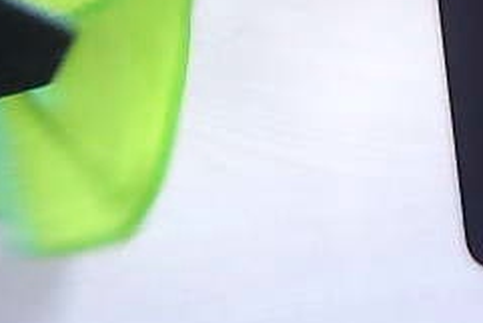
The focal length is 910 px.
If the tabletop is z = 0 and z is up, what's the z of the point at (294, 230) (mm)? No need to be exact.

0 millimetres

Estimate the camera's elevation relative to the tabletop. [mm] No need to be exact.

414 millimetres

